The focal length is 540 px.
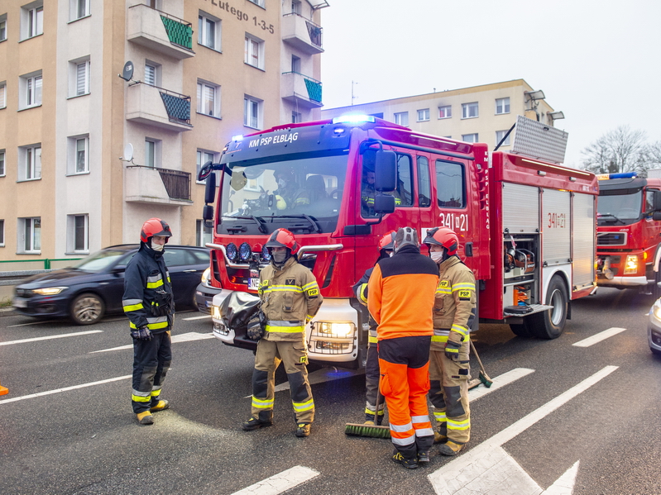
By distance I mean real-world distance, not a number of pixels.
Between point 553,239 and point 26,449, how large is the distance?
7487 mm

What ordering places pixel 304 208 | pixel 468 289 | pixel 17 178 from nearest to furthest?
pixel 468 289
pixel 304 208
pixel 17 178

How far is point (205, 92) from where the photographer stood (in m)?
21.6

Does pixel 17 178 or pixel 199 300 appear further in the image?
pixel 17 178

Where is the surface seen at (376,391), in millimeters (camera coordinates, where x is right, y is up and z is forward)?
(413, -1279, 4780)

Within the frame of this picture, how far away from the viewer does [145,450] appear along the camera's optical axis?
424 cm

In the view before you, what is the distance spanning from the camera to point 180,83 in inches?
804

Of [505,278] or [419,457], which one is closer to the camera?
[419,457]

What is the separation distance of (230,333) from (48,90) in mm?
18397

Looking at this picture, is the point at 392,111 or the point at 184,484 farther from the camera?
the point at 392,111

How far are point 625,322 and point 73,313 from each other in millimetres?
10375

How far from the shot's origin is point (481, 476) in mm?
3722

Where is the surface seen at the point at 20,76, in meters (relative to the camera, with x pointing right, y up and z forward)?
(-12.06, 6.67, 21.28)

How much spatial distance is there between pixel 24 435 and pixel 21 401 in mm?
1158

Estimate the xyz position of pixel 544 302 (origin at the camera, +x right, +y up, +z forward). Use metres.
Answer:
(3.29, -0.84, 8.18)

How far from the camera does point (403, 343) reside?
3869 millimetres

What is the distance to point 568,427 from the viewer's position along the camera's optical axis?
4.62 metres

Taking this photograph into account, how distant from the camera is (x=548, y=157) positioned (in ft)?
28.9

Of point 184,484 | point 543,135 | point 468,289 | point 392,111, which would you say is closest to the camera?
point 184,484

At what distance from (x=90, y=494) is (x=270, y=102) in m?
22.3

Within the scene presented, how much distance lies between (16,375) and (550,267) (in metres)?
7.59

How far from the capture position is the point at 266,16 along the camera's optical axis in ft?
79.5

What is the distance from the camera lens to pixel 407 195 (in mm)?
5770
